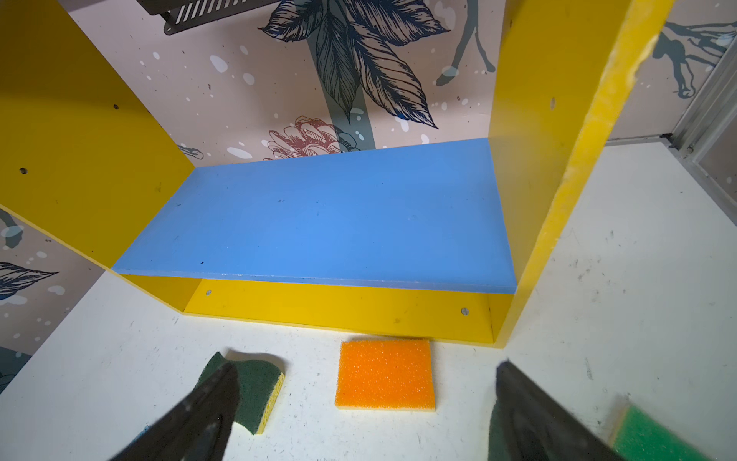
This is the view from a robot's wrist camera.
With respect to the gripper tips, the lateral displacement of the orange-topped sponge at (385, 370) is 21 millimetres to the right.
To be level with the dark-green sponge at (259, 375), the gripper must still advance 159 millimetres.
The lateral correction needed for the dark-green sponge at (259, 375) is to the left.
